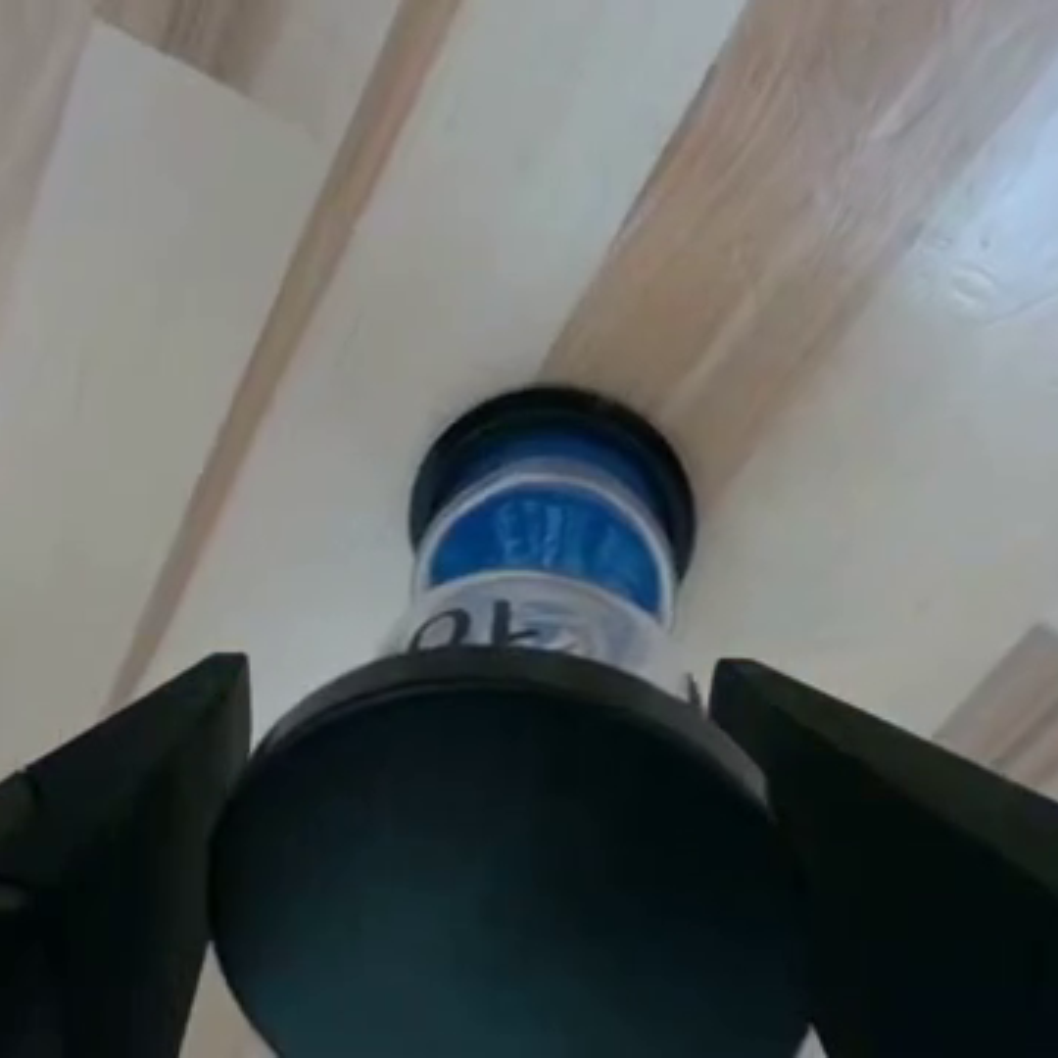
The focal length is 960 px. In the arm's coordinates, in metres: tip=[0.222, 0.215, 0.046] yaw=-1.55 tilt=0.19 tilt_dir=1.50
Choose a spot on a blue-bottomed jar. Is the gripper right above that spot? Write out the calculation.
Blue-bottomed jar: pixel (548, 545)
Going straight down, the gripper lands at: (484, 698)
Offset right in the picture ≈ 0.005 m
Offset up in the picture ≈ 0.011 m
Picture right, in the arm's axes = (cos(yaw), sin(yaw)) = (cos(-1.55), sin(-1.55)) = (0.021, -1.000)
Picture up, in the arm's axes = (-sin(yaw), cos(yaw)) = (1.000, 0.021)
Move = offset right × picture right + offset up × picture up = 0.005 × (0.021, -1.000) + 0.011 × (1.000, 0.021) = (0.011, -0.005) m
Target = tip + move = (0.222, 0.215) + (0.011, -0.005) = (0.233, 0.210) m
Distance to move = √(0.011² + (-0.005)²) = 0.012 m
Lined up (within 0.02 m)? 0.012 < 0.02, so yes
